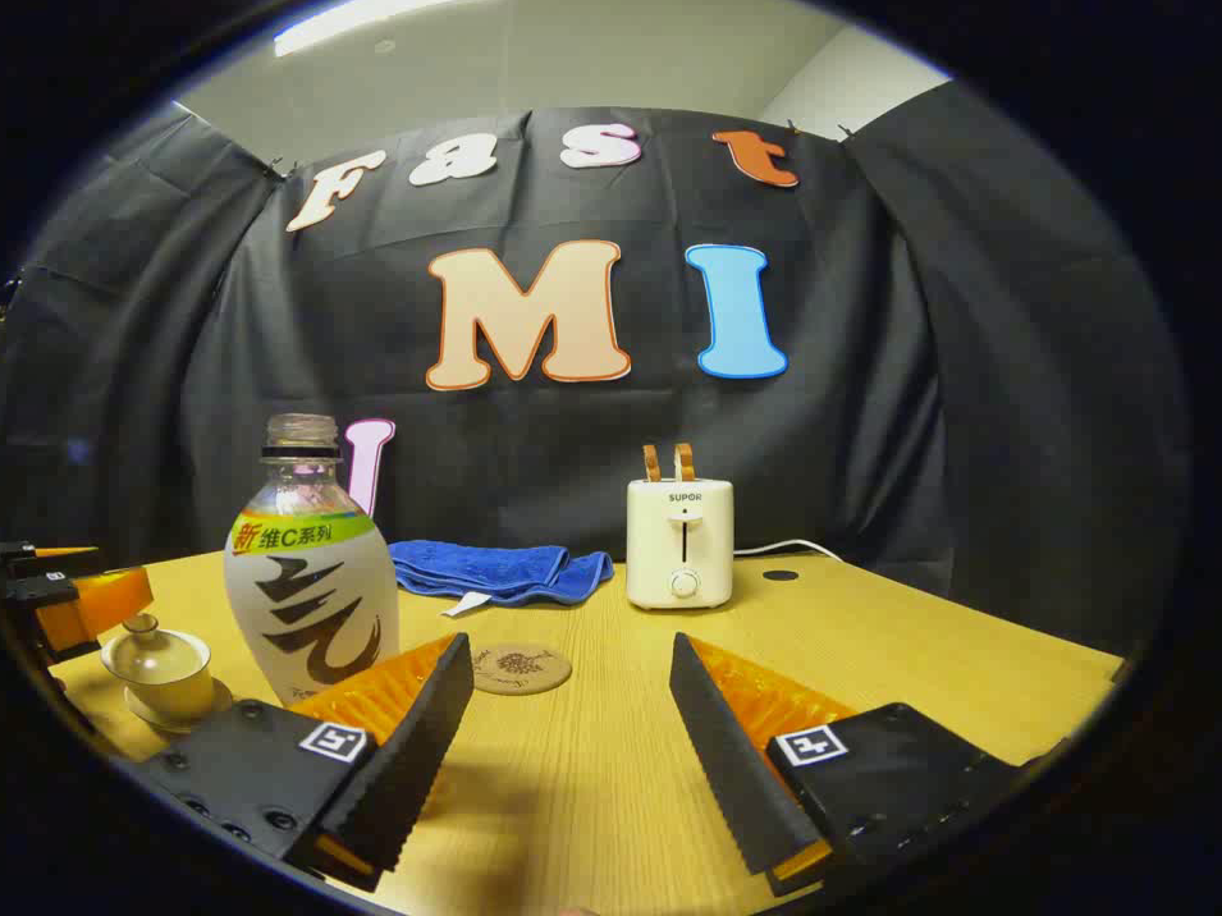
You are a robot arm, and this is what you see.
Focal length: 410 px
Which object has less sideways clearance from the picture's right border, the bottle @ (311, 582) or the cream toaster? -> The cream toaster.
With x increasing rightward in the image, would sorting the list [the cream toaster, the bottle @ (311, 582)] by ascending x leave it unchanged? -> No.
